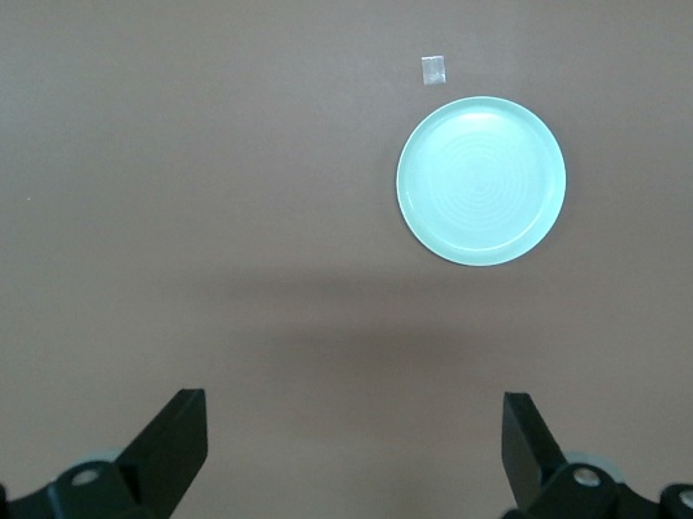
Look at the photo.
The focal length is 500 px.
Prompt: To push the plate located at (480, 175) off the nearer of the photo's left and right edges, which side of it do I poke, left or right?
[A] left
[B] right
Response: [A]

Prompt: The plate located at (480, 175) lands on which side, right or left, if the image is flipped side-to-side?
[A] left
[B] right
Response: [A]

